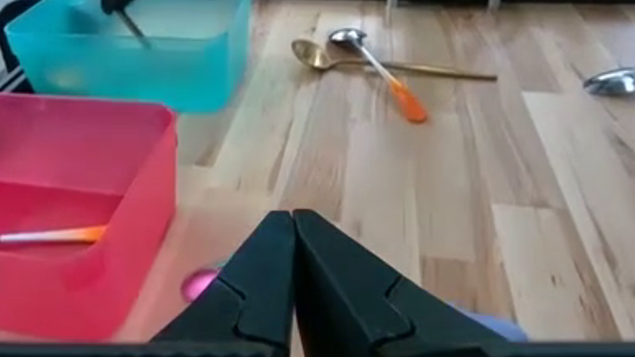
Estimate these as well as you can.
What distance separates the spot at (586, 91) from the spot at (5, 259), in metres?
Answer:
About 0.432 metres
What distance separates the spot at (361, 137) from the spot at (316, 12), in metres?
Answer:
About 0.244 metres
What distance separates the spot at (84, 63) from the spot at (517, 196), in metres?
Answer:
About 0.328 metres
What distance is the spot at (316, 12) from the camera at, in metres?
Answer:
About 0.583 metres
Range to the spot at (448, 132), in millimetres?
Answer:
About 401 millimetres
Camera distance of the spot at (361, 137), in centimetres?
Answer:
About 39.5 centimetres
